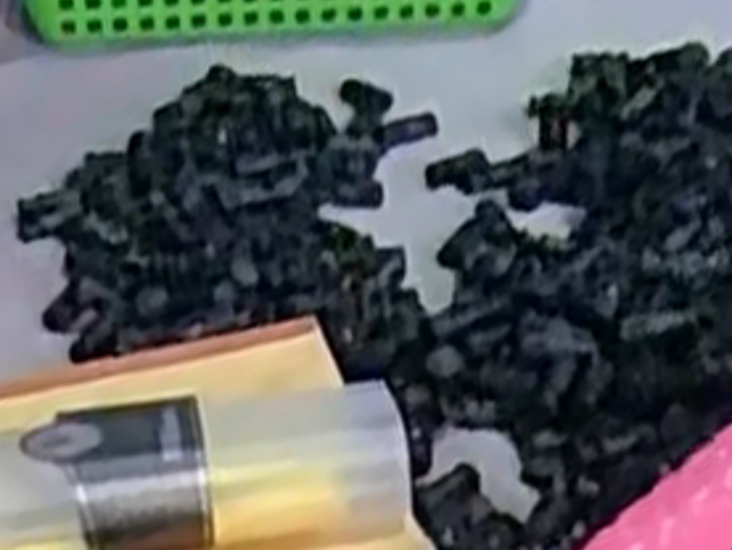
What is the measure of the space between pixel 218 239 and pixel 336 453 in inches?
7.58

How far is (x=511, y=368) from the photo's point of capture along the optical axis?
0.625m

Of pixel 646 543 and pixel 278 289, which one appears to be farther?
pixel 278 289

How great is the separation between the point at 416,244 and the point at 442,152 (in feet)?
0.298

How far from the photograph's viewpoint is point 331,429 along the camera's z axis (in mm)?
542

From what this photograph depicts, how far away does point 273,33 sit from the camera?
0.943 metres

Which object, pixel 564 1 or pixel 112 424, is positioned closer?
pixel 112 424

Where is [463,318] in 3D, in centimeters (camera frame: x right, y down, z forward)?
(3.3, 1.5, 64.2)

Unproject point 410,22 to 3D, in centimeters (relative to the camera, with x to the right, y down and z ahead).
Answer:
(2.2, -12.7, 94.4)

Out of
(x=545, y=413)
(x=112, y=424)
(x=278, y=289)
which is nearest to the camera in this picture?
(x=112, y=424)

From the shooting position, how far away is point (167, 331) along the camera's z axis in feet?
2.160

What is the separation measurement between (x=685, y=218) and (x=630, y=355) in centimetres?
8.9

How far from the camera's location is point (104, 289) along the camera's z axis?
696 millimetres

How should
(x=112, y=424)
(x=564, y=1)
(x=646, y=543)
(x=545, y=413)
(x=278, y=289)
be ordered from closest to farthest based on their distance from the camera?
(x=646, y=543), (x=112, y=424), (x=545, y=413), (x=278, y=289), (x=564, y=1)

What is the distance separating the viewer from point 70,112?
33.69 inches

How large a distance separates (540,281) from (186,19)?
1.079 ft

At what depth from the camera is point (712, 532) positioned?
1.252 ft

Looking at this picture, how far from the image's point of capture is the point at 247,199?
0.753 metres

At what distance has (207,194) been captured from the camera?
0.751 meters

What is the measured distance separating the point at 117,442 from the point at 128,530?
0.081 ft

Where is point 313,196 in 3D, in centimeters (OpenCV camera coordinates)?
(-2.2, -3.2, 77.0)

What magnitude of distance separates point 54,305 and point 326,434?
0.187m

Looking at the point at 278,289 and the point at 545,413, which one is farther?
the point at 278,289
